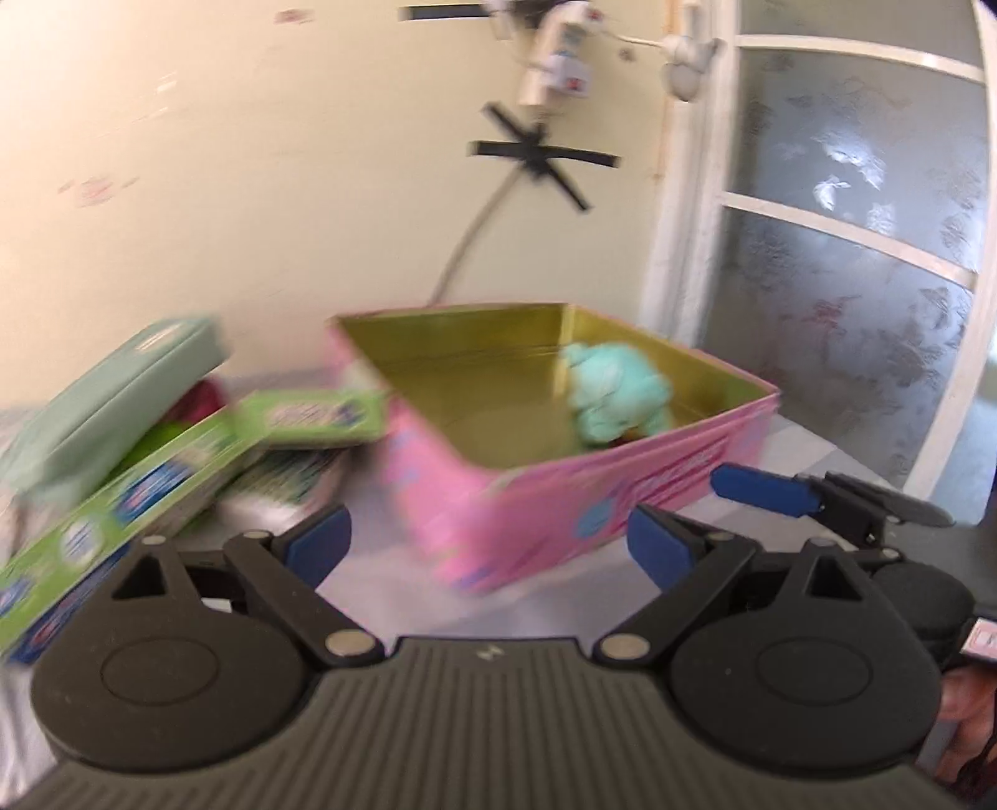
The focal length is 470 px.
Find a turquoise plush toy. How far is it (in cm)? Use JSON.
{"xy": [617, 392], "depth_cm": 31.1}
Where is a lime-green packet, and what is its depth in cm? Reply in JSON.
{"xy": [171, 485], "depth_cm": 19.3}
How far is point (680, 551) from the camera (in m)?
0.100
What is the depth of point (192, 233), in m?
0.361
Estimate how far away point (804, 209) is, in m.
0.474
